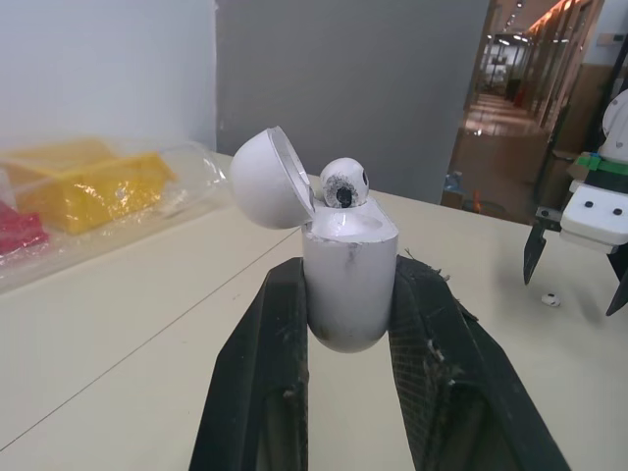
Work out how far the point at column 91, row 381 is from the camera's viewpoint. I need it in millimeters. Tell me briefly. Answer: Approximately 265 mm.
Quick one: depth of the point at column 351, row 309? I need it in millimeters. Tell me briefly. Answer: The camera is 77 mm from the point at column 351, row 309.
At which pixel can you see an earbud case, and how far away, in millimeters? Answer: column 347, row 280, 75 mm
